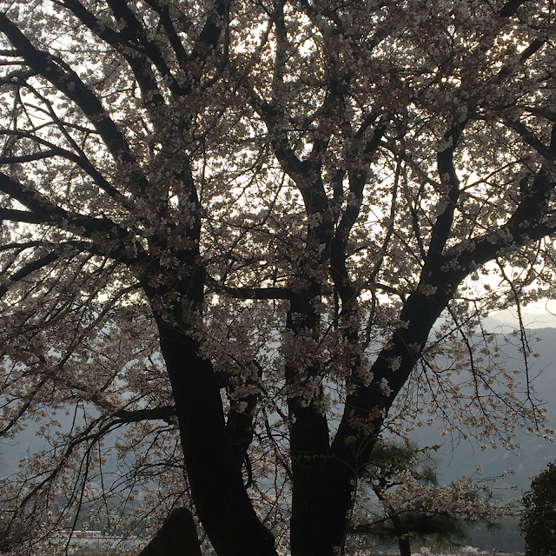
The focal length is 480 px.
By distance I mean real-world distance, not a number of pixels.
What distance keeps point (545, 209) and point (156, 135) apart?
3976 mm

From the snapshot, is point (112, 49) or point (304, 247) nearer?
point (304, 247)

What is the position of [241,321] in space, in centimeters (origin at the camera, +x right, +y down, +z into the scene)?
(-41, 49, 550)

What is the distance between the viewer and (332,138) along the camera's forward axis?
17.4 feet

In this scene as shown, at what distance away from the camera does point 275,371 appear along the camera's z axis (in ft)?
18.0

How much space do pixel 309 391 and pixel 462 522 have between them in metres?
7.09

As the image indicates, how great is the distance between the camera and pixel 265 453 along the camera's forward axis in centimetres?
616

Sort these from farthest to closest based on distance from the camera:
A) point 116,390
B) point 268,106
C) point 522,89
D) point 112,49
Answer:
1. point 116,390
2. point 112,49
3. point 268,106
4. point 522,89

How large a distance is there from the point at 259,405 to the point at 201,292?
1.42 m

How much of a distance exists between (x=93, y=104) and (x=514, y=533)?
73.0m

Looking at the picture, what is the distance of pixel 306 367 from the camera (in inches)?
175

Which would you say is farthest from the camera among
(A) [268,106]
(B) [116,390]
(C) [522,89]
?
(B) [116,390]

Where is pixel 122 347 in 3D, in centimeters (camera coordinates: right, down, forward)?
(-246, 111, 768)

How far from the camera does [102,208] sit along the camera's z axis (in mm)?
5355

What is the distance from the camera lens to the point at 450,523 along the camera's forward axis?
30.3ft

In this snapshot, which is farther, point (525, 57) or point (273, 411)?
point (273, 411)

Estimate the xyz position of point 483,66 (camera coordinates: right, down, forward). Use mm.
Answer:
(1814, -1868, 4277)

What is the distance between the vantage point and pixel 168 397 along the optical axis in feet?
21.2

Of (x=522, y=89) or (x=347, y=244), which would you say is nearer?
(x=522, y=89)

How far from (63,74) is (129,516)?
719cm

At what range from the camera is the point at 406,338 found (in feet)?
16.1

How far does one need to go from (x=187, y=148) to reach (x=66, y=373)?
14.4 ft

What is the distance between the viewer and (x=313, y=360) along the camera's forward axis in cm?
443
